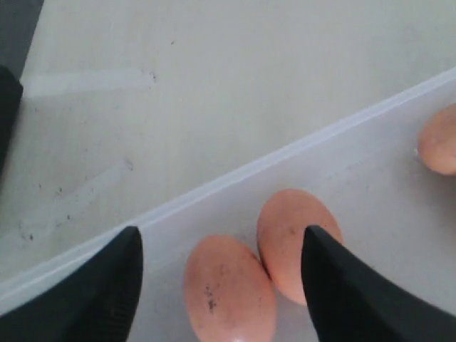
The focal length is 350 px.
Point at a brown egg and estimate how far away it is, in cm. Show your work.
Location: (229, 288)
Edge pixels: (184, 288), (272, 288)
Size in the image = 272 - 184 = 88 px
Physical size ~ 4.0 cm
Distance = focal length * physical size / size in the image = 350 * 4.0 / 88 = 15.9 cm
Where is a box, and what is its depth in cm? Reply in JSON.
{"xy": [393, 206], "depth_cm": 22.2}
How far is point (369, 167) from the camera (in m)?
0.235
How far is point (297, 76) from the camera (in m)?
0.275
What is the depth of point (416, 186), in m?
0.228
